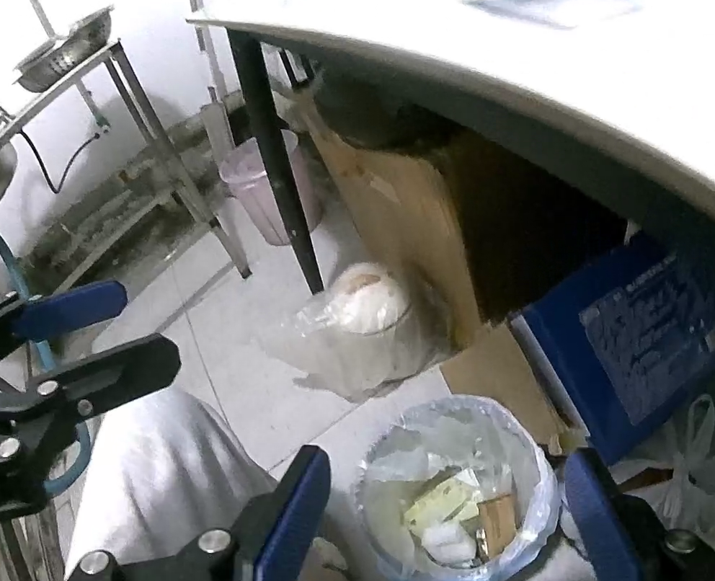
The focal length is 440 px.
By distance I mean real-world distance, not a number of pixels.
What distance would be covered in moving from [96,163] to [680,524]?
5.882 feet

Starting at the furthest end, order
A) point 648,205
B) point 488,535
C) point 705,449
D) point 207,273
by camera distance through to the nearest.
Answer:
point 207,273, point 488,535, point 705,449, point 648,205

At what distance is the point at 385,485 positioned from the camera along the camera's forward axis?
0.526 m

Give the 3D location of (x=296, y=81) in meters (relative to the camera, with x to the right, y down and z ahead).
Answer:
(-0.193, -0.589, 1.149)

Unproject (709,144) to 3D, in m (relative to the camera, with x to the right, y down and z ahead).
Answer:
(0.086, -0.041, 0.082)

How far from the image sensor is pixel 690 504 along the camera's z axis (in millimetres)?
339

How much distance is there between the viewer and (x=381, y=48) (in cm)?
17.6

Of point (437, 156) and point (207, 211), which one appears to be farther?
point (207, 211)

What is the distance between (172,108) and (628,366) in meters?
1.567

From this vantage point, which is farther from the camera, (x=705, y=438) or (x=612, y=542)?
(x=705, y=438)

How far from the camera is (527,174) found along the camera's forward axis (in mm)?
558

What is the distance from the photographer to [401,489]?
0.554 meters

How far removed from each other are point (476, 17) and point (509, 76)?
75 millimetres

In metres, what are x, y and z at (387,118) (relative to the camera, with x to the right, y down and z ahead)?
(0.027, -0.195, 0.475)

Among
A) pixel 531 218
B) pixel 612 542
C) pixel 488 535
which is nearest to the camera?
pixel 612 542

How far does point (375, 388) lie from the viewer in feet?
2.801

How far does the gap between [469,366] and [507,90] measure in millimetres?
503

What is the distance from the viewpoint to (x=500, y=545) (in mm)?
506

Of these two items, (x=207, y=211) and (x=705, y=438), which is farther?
(x=207, y=211)

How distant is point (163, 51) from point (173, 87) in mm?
142

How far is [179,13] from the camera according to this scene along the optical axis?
3.859ft

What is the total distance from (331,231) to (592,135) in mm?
1165

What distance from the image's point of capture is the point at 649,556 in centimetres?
5.6
